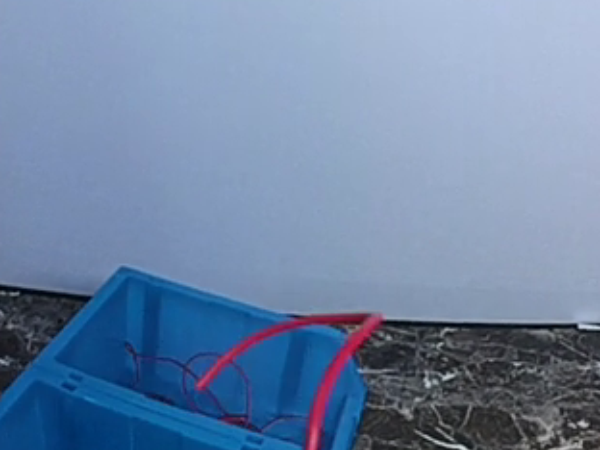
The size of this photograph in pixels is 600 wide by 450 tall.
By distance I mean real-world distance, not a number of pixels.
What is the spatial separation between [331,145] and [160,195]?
0.19 m

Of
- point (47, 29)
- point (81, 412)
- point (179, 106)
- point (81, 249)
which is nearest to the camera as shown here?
point (81, 412)

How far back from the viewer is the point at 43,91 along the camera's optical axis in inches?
24.29

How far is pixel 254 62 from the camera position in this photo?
2.060ft

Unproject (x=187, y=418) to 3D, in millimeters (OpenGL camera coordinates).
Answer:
(-76, -133, -436)

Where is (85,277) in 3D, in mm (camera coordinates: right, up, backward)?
(-245, -63, -730)

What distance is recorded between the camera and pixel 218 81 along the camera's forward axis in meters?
0.63

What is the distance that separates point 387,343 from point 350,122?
25.1 cm

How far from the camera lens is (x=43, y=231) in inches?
27.39

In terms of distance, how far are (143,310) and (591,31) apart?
543mm

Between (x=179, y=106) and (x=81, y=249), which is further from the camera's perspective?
(x=81, y=249)

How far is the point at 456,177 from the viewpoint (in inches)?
28.27

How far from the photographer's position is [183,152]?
668 millimetres

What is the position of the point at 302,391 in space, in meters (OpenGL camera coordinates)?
(0.003, -0.149, -0.579)

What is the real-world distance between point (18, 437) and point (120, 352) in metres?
0.17

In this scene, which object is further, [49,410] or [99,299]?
[99,299]

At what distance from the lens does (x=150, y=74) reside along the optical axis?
622 millimetres

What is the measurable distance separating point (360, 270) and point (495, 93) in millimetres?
252

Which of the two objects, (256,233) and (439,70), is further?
(256,233)

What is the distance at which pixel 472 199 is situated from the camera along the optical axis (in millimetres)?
733

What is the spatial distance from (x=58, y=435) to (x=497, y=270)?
1.786ft

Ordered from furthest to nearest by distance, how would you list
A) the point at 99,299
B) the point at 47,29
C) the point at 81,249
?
the point at 81,249 → the point at 47,29 → the point at 99,299

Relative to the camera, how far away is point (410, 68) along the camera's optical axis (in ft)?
2.13
